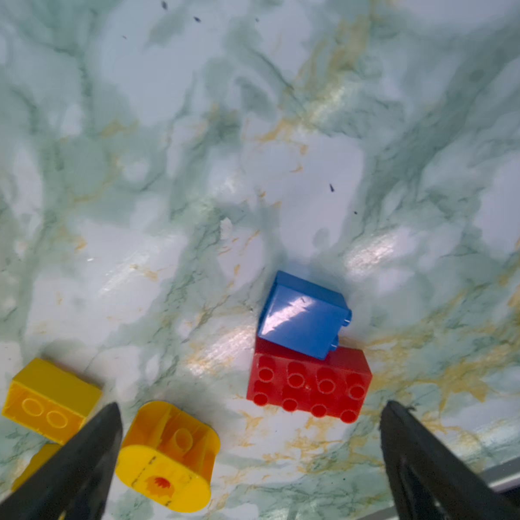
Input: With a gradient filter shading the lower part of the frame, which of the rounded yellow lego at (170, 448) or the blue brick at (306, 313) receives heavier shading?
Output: The rounded yellow lego.
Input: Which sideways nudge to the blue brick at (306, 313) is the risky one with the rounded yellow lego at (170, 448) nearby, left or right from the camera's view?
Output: Left.
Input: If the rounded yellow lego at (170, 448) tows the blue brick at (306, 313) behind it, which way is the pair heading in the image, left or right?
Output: Left.
